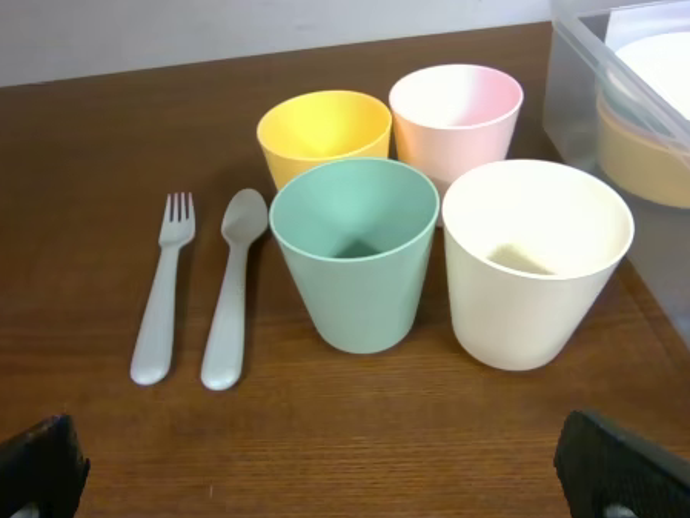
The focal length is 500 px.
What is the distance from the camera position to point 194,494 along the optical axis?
22.7 cm

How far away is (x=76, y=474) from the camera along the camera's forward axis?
0.300 ft

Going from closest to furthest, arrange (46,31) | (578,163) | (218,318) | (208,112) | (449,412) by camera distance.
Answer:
(449,412) < (218,318) < (578,163) < (208,112) < (46,31)

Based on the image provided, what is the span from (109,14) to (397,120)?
1.441 ft

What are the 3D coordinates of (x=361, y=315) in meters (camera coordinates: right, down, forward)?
(0.008, 0.027, 0.239)

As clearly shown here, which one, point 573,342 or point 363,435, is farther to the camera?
point 573,342

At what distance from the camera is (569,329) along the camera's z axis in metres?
0.229

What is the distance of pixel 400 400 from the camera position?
252 millimetres

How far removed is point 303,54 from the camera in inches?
22.38

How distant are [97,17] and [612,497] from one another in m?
0.650

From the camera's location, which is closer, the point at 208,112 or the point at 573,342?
the point at 573,342

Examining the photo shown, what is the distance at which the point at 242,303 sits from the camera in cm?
30.1

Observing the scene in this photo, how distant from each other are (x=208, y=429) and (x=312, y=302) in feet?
0.280

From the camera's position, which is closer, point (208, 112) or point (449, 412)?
point (449, 412)

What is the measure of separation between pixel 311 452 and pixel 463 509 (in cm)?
7.2

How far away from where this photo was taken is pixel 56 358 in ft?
0.952

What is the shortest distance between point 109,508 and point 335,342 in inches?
5.26

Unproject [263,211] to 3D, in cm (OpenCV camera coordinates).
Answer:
(-5.9, -3.4, 35.8)

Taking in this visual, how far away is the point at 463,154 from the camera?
0.282 meters

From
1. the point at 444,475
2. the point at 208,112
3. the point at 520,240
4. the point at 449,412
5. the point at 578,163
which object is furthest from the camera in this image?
the point at 208,112

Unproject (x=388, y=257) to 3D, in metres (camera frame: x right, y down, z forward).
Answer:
(0.017, -0.001, 0.206)

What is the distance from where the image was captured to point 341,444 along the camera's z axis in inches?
9.38

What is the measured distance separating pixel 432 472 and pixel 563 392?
0.077 meters
